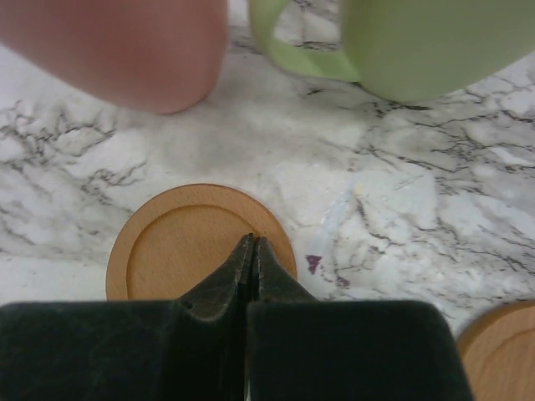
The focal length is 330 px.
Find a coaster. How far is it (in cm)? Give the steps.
Pixel: (182, 234)
Opposite edges: (111, 254), (279, 224)
Span in pixels = sqrt((279 - 111)^2 + (254 - 224)^2) = 171 px
Actual span: about 8.2 cm
Depth = focal length * actual span / span in pixels = 330 * 8.2 / 171 = 15.8 cm
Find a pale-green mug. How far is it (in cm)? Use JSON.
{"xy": [411, 50], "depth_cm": 11.2}
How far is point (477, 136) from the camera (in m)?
0.161
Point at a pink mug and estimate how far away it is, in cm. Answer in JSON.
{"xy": [142, 54], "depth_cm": 10.1}
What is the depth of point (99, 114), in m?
0.167
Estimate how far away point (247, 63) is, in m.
0.168
